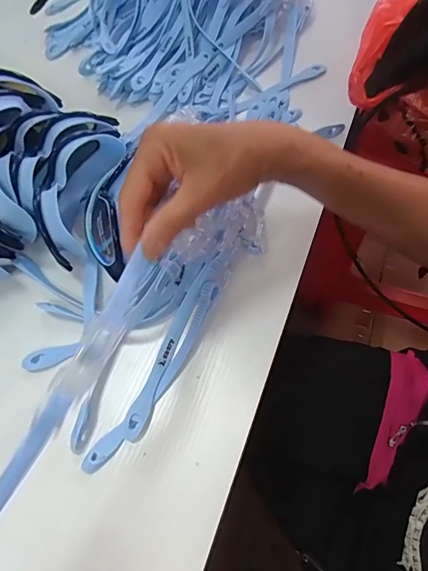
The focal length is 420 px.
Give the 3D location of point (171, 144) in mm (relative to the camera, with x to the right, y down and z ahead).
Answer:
(-26, -98, 293)

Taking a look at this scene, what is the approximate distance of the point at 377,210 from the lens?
13.07 inches

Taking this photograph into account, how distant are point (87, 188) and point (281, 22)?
330 millimetres

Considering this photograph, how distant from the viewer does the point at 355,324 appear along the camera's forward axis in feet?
2.72

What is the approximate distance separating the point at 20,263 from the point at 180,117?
22.0 cm

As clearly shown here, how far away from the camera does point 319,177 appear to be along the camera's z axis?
31.8 cm

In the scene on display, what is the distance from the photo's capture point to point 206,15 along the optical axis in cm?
51.0

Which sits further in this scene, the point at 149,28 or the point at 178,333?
the point at 149,28

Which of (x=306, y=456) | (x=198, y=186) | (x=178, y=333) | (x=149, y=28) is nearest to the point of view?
(x=198, y=186)

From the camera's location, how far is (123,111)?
1.717 ft

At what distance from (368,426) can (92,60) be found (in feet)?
1.83

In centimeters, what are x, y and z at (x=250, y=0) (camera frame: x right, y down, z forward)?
(5.0, -35.9, 51.6)

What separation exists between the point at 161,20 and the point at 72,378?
1.538 feet

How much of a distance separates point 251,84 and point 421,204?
27.8 cm

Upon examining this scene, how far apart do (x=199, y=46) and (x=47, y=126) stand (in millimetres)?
207

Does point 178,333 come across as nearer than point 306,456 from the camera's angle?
Yes

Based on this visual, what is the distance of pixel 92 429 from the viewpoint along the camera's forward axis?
1.217 feet

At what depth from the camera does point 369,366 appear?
0.49 metres

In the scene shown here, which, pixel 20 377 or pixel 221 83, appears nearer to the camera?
pixel 20 377

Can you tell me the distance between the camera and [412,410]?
42.6cm

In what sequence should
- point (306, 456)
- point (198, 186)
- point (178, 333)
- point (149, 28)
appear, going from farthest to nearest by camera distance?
point (149, 28) > point (306, 456) > point (178, 333) > point (198, 186)

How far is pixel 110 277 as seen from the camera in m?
0.41

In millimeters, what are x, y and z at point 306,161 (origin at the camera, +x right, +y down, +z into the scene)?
(71, -93, 303)
